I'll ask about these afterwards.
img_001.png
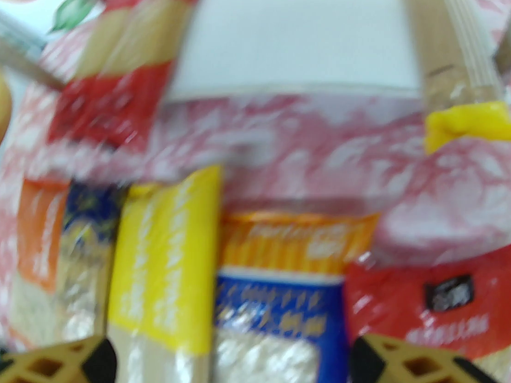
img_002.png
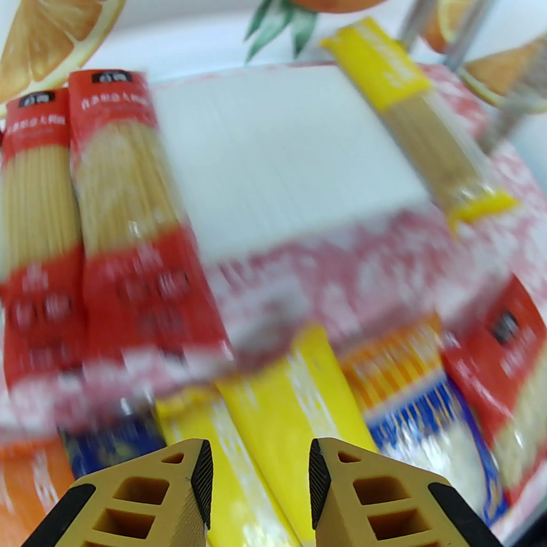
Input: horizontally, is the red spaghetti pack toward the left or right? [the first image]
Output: left
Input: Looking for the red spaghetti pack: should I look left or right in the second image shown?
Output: left
